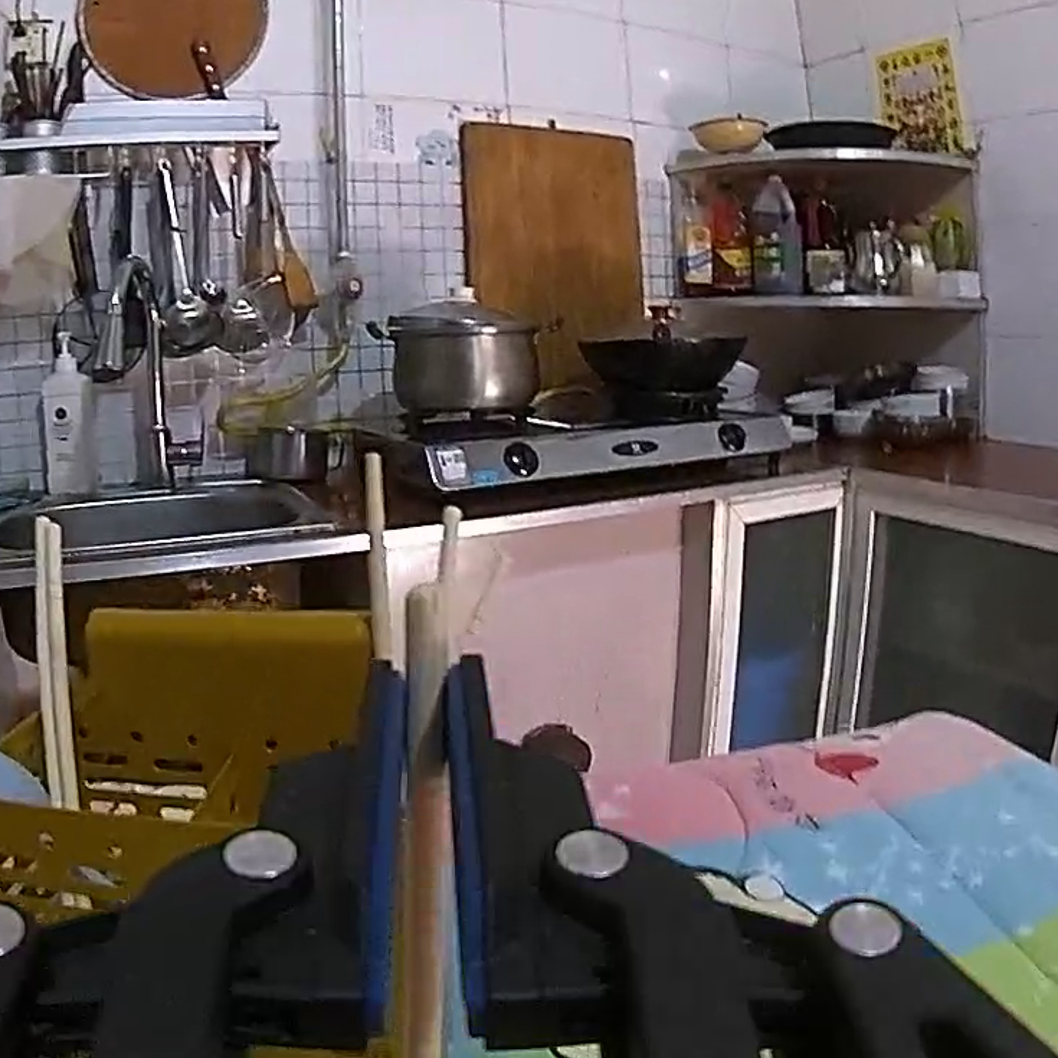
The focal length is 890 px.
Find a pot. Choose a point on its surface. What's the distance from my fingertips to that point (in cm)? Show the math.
Where the fingertips would meet: pixel (425, 696), depth ~ 12.9 cm
Pot: pixel (459, 354), depth ~ 139.1 cm
Forward = object depth - fingertip depth = 139.1 - 12.9 = 126.2 cm
Right of the fingertips ~ 6.4 cm
Down from the fingertips ~ -18.9 cm
Straight-line distance = sqrt(forward**2 + right**2 + down**2) = sqrt(126.2**2 + 6.4**2 + (-18.9)**2) = 127.8 cm
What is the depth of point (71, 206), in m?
1.40
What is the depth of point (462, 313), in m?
1.41
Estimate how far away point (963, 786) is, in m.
0.38
